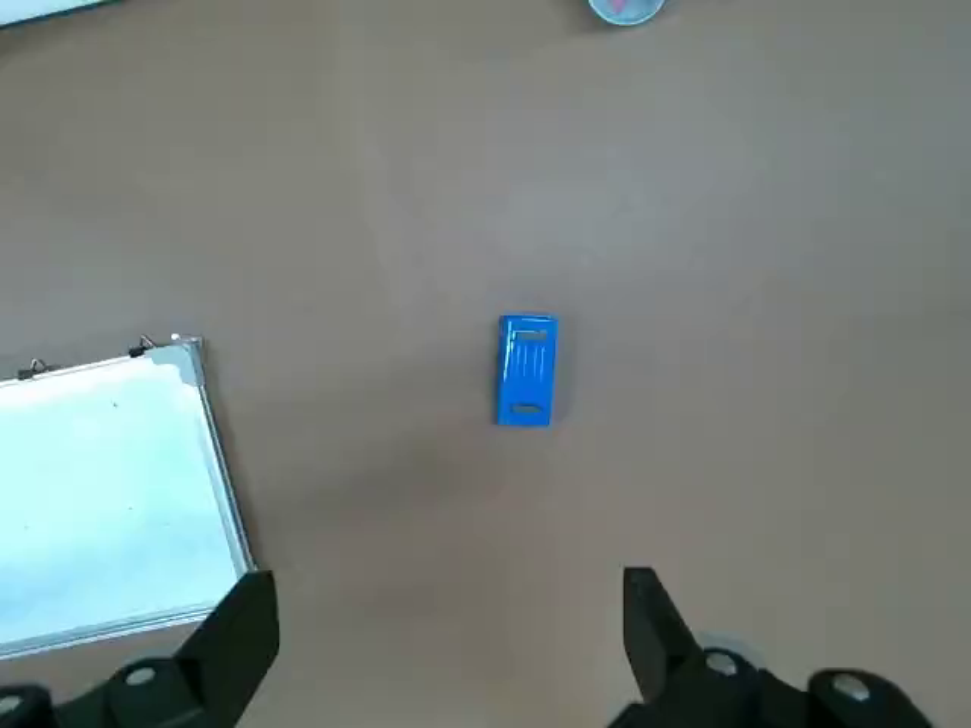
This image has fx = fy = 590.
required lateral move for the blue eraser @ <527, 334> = Right
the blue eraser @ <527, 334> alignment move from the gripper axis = Right: 1.8 inches; up: 1.5 inches
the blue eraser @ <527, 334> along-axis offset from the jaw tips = 16.6 inches
